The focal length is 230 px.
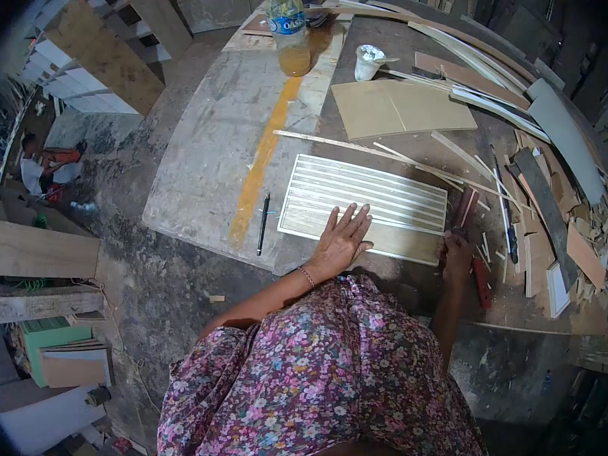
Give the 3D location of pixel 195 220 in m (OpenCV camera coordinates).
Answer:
(-0.275, -0.020, 0.547)

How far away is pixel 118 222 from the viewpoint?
1.566 meters

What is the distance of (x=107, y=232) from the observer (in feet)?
5.234

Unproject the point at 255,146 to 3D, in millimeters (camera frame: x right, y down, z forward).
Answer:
(-123, -208, 559)

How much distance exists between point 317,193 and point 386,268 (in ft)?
0.669

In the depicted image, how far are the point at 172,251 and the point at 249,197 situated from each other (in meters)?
1.234

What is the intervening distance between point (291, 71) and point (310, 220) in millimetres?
465

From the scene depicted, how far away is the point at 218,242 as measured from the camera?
0.534m

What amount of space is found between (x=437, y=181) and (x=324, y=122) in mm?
291

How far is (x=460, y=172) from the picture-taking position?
0.453 meters

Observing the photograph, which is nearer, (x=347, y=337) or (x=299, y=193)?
(x=347, y=337)

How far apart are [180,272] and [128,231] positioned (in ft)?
2.265

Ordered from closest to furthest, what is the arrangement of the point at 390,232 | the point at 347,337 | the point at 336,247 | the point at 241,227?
the point at 347,337 < the point at 336,247 < the point at 390,232 < the point at 241,227

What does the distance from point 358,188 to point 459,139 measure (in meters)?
0.317

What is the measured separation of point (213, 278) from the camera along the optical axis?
1396mm

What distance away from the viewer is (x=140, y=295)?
1.474m

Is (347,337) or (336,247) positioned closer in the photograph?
(347,337)

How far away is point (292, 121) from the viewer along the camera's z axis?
0.561 m

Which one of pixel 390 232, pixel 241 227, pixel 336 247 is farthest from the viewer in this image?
pixel 241 227

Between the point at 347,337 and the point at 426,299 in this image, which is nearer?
the point at 347,337

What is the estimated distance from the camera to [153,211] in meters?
0.567

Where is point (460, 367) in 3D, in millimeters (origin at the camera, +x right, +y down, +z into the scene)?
(1075, 944, 1111)

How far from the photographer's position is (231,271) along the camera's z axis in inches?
54.84
